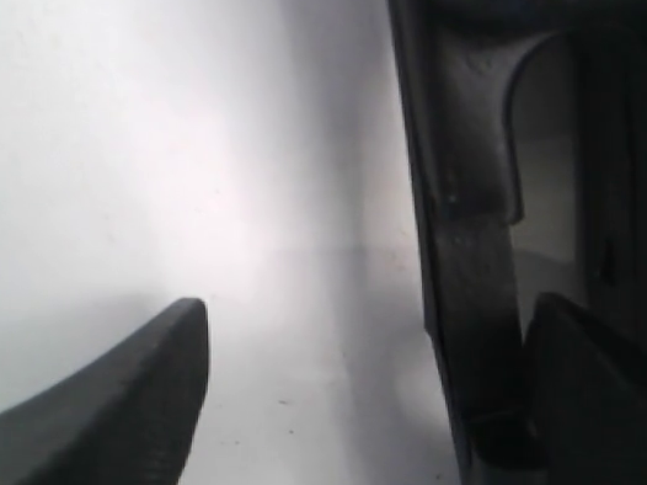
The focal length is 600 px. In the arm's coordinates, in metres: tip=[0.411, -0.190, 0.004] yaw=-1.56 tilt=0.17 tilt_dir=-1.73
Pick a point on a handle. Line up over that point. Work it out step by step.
Handle: at (470, 293)
Going straight down, the gripper lands at: (352, 298)
Error right in the picture ≈ 0.015 m
Error up in the picture ≈ 0.020 m
Picture right, in the arm's axes = (cos(yaw), sin(yaw)) = (cos(-1.56), sin(-1.56)) = (0.011, -1.000)
Picture up, in the arm's axes = (-sin(yaw), cos(yaw)) = (1.000, 0.011)
Move = error right * picture right + error up * picture up = 0.015 * (0.011, -1.000) + 0.020 * (1.000, 0.011) = (0.020, -0.015) m
Goal = tip + move = (0.411, -0.190) + (0.020, -0.015) = (0.431, -0.205) m
Length of the move = sqrt(0.020^2 + (-0.015)^2) = 0.025 m
Lined up before the move (within 0.02 m)? 0.025 >= 0.02, so no
